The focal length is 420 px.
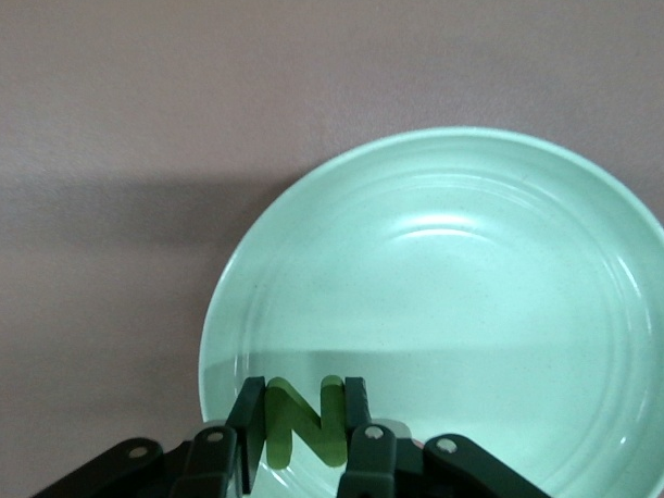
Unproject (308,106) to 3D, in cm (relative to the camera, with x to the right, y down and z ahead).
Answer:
(-1.0, -5.9, 17.5)

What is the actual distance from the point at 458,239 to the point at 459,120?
50 mm

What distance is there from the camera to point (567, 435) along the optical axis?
0.19 meters

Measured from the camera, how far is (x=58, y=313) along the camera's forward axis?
188mm

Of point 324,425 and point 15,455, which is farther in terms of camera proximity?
point 15,455

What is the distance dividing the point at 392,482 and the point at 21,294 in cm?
18.3

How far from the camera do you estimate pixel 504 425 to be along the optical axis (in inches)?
7.52

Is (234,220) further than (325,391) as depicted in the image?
Yes

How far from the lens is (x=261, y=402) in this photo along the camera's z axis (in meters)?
0.15

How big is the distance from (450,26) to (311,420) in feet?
0.53

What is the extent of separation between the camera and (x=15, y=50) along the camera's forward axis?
172 mm

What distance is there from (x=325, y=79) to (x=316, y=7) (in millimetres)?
29

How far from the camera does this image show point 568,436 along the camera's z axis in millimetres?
189

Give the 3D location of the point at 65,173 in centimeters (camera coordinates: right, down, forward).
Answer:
(-11.4, -3.2, 17.9)

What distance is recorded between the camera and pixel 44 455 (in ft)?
0.65

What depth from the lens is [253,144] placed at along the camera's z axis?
177 millimetres

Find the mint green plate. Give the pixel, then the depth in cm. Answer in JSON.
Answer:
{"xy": [471, 258], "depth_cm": 18.0}

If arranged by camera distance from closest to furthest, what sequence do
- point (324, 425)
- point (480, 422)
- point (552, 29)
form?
point (324, 425) → point (552, 29) → point (480, 422)
